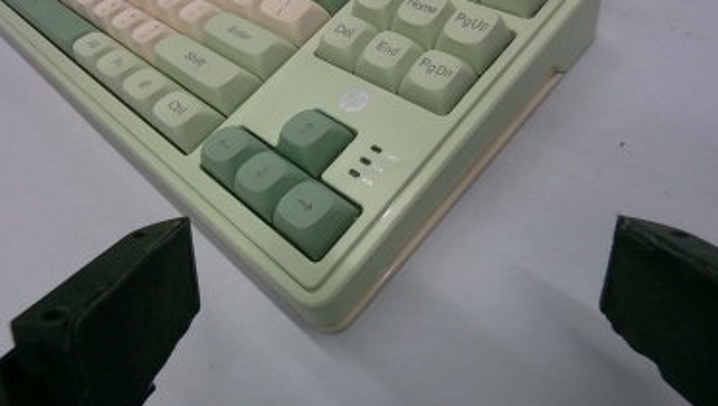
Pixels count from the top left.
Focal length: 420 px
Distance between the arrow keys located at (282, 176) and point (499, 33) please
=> around 8.0 cm
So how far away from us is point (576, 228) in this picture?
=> around 12.4 cm
